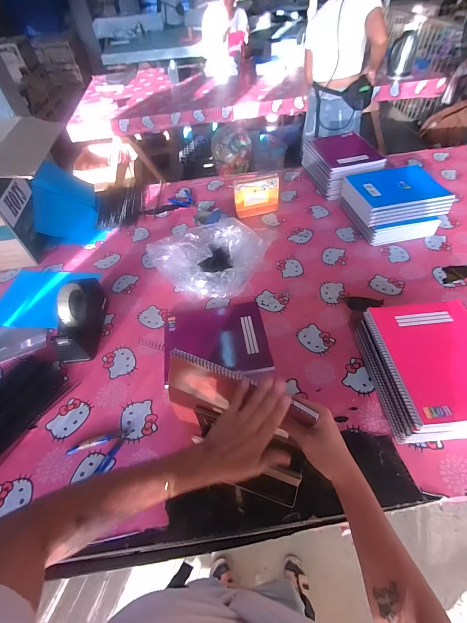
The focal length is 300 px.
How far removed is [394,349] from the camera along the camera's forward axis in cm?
58.7

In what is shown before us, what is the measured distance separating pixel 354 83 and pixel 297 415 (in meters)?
2.08

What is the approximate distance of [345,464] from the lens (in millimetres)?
399

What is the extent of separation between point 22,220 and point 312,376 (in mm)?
1010

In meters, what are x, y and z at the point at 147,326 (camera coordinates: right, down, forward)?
(-0.229, 0.041, 0.792)

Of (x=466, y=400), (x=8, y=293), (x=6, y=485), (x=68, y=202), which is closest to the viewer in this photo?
(x=466, y=400)

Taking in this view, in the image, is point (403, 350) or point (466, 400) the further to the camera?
point (403, 350)

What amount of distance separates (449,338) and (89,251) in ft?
3.50

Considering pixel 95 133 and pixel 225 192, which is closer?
pixel 225 192

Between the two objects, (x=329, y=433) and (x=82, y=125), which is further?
(x=82, y=125)

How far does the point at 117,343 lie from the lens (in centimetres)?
75.9

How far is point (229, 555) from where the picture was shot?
1190 mm

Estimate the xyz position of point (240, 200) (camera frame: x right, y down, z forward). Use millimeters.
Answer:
(27, -399, 1068)

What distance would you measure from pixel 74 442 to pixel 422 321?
0.77 metres

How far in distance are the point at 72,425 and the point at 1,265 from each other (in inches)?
25.40

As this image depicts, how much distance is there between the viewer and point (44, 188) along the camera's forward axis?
1.10m

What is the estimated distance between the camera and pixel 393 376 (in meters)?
0.56

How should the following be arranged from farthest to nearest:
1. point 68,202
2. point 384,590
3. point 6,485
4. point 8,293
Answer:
point 68,202, point 8,293, point 6,485, point 384,590

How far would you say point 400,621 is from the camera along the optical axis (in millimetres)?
325

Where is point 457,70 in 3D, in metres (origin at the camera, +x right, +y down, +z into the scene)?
(1.438, -1.544, 1.904)

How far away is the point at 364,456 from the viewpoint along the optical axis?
1.854 ft

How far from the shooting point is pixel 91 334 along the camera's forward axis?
75.2 cm

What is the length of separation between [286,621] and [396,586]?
178mm
